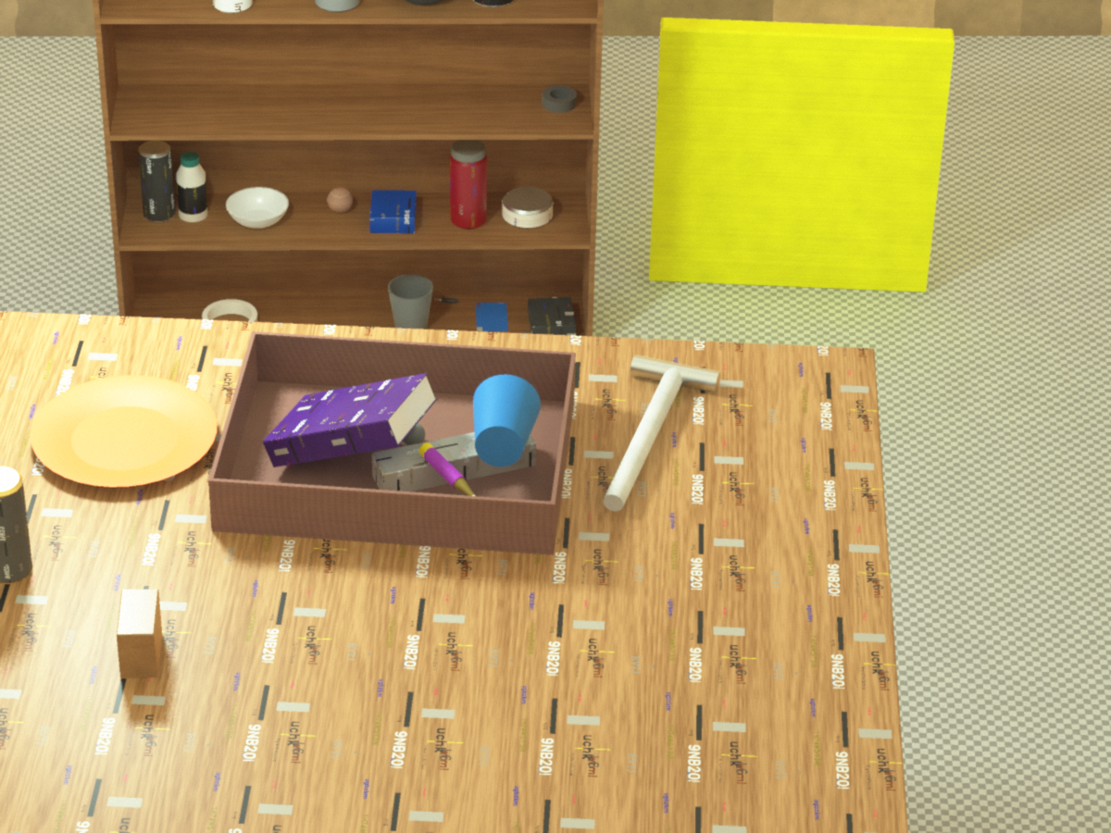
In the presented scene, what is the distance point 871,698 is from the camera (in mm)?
3208

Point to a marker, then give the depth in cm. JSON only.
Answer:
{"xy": [444, 468], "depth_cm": 344.0}

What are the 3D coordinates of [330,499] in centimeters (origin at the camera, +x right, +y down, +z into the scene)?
(-25.8, 9.5, 337.3)

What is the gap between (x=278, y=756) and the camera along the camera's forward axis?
311.6 centimetres

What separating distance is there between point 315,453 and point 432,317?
164.5 centimetres

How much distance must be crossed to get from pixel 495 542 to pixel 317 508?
0.689ft

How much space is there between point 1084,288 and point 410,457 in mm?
2084

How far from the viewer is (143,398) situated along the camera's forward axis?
142.07 inches

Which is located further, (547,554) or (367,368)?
(367,368)

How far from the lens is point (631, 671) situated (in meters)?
3.24

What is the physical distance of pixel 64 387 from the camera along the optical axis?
3.64m

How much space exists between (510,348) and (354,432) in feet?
0.88

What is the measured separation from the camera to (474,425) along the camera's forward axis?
3.45 metres

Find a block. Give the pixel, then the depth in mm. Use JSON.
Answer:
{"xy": [139, 633], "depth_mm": 3174}

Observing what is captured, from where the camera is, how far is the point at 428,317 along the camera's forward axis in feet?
16.54

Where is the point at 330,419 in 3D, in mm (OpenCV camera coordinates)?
(-266, 4, 3466)

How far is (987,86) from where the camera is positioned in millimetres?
5777

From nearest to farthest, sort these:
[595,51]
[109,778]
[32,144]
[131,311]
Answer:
[109,778] → [595,51] → [131,311] → [32,144]

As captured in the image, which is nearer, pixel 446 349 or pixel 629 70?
pixel 446 349
